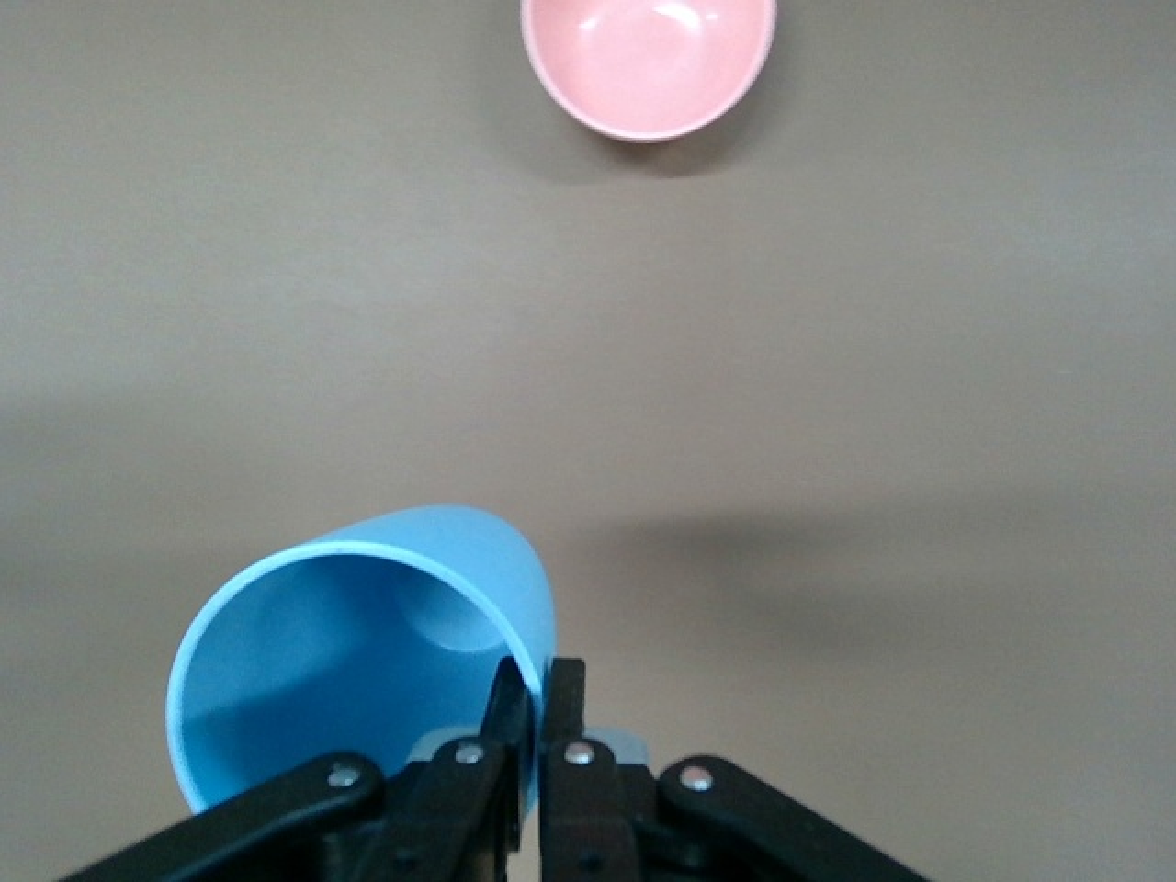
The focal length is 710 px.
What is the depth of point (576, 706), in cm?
13.7
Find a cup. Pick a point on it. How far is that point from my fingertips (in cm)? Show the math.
Where the fingertips would meet: at (545, 702), depth ~ 16.4 cm
Cup: at (350, 662), depth ~ 20.5 cm
Forward = object depth - fingertip depth = 20.5 - 16.4 = 4.1 cm
Right of the fingertips ~ -5.9 cm
Down from the fingertips ~ 0.4 cm
Total distance = sqrt(forward**2 + right**2 + down**2) = sqrt(4.1**2 + (-5.9)**2 + 0.4**2) = 7.2 cm
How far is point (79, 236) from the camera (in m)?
0.461
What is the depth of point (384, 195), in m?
0.452
